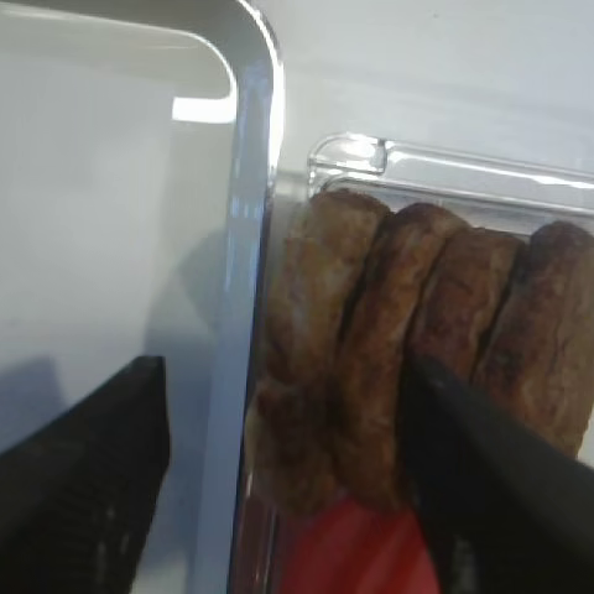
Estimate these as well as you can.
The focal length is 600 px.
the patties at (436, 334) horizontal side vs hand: right
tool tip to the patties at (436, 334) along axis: 3.0 centimeters
